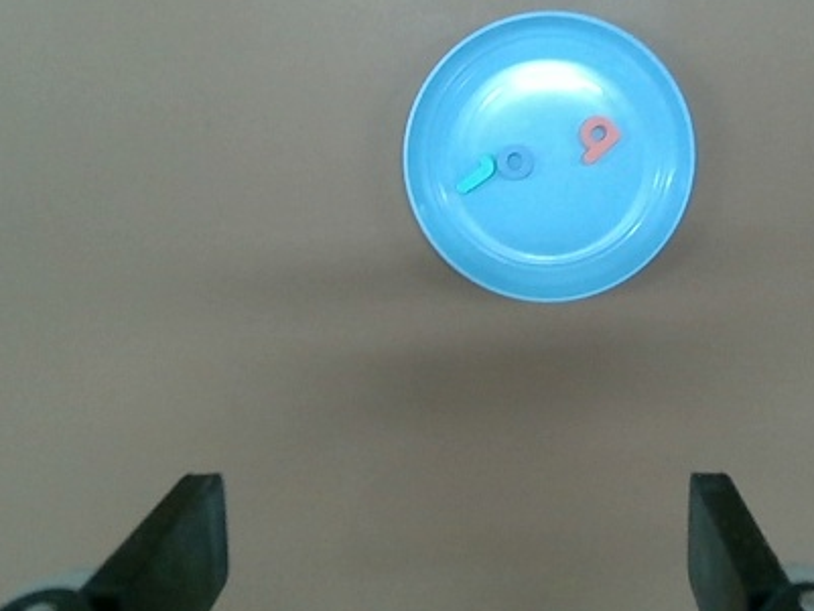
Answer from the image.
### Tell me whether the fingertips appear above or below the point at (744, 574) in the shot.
Above

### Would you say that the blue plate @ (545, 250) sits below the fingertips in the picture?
No

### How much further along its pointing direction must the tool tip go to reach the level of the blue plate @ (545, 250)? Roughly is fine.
392 mm

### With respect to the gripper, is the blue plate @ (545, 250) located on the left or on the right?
Right

